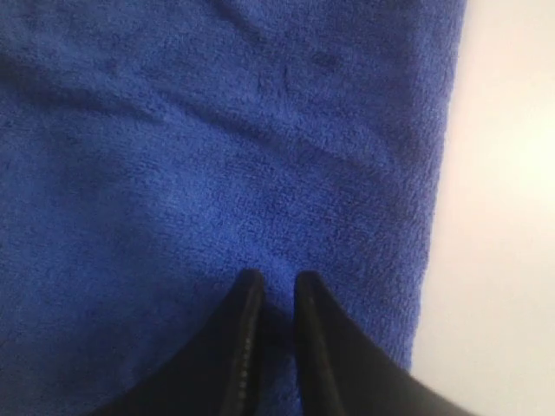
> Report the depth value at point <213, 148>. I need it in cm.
About 13.3 cm
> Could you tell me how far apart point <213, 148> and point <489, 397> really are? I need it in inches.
About 4.6 in
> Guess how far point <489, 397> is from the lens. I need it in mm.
About 136 mm
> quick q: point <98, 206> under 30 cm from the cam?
Yes
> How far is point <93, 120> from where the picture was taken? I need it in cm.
About 13.1 cm
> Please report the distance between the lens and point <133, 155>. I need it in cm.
About 12.8 cm
